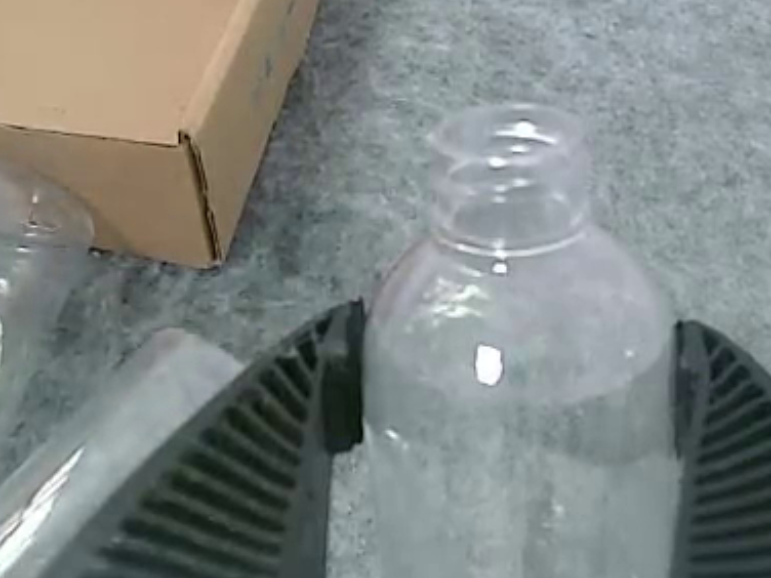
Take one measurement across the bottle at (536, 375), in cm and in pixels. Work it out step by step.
Physical size ~ 4.2 cm
Edge pixels: (366, 375), (671, 375)
Size in the image = 671 - 366 = 305 px
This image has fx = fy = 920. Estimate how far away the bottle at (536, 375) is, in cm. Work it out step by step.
Depth = focal length * physical size / size in the image = 920 * 4.2 / 305 = 12.7 cm
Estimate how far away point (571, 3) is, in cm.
32.7
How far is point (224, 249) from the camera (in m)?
0.242
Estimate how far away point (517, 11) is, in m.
0.320
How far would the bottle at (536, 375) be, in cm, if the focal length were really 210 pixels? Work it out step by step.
Depth = focal length * physical size / size in the image = 210 * 4.2 / 305 = 2.9 cm
